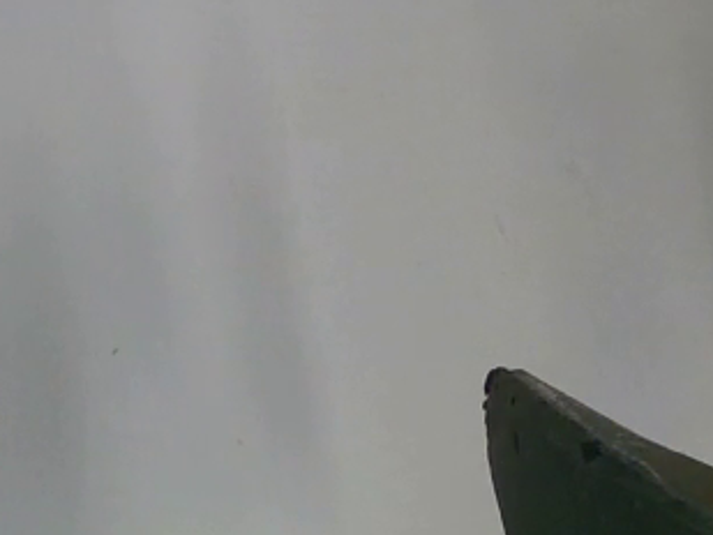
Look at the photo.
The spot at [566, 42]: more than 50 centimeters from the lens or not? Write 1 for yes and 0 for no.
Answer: 0
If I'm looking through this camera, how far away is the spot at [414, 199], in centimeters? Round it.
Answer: That's 35 centimeters.
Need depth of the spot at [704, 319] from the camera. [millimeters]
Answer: Roughly 367 millimeters from the viewpoint.
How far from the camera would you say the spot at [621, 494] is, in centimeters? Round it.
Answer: It's 10 centimeters away.
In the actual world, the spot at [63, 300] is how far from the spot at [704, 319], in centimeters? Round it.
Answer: The distance is about 24 centimeters.
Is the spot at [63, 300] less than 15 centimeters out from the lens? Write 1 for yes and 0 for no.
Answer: 0
